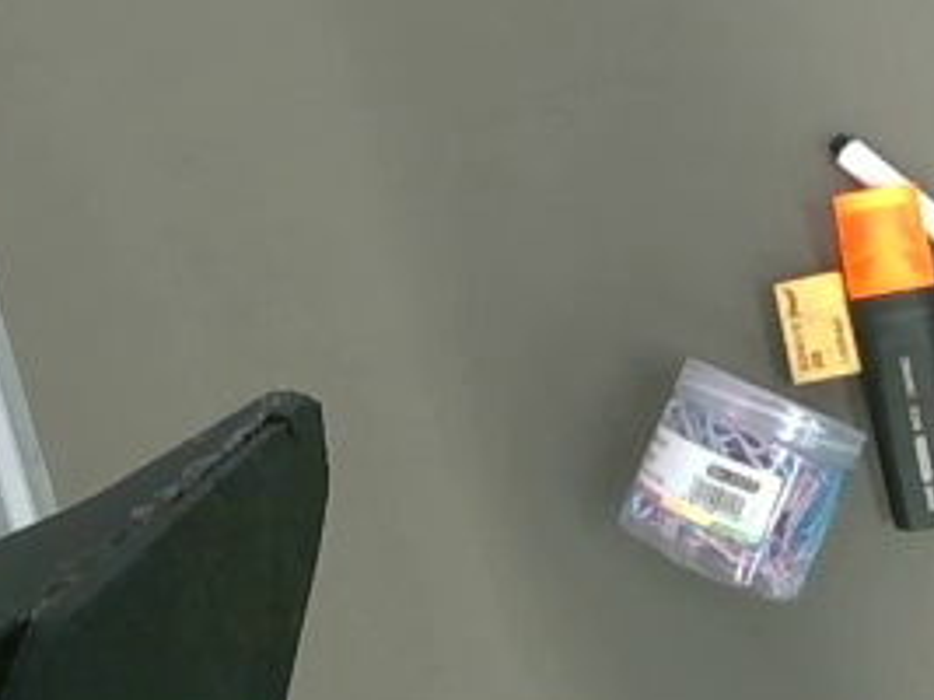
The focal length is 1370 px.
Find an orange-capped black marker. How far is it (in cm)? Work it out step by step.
Location: (890, 271)
Edge pixels: (877, 191), (930, 526)
Size in pixels = √((930 - 877)² + (526 - 191)²) = 339 px
Physical size ≈ 10.3 cm
Depth = focal length · physical size / size in pixels = 1370 · 10.3 / 339 = 41.6 cm
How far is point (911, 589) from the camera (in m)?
0.423
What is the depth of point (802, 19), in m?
0.455
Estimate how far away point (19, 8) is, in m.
0.509
